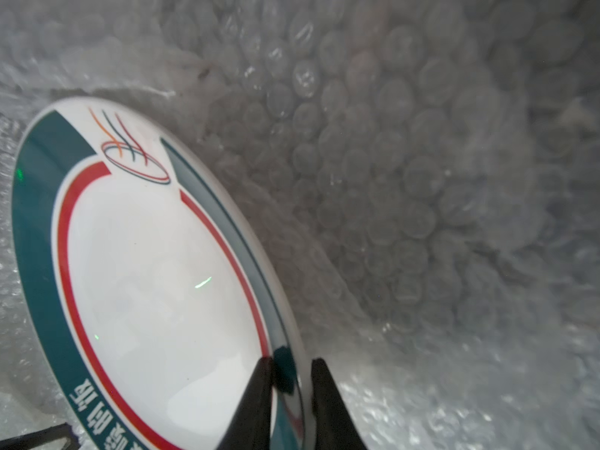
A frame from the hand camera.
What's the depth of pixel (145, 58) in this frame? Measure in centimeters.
9.7 cm.
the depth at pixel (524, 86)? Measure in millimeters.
65 mm.
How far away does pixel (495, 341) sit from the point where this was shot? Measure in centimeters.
8.4 cm.
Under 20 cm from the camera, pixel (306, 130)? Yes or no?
Yes.
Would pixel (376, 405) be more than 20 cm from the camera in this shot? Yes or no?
No.
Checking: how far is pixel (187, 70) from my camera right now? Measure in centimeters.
9.3 cm.
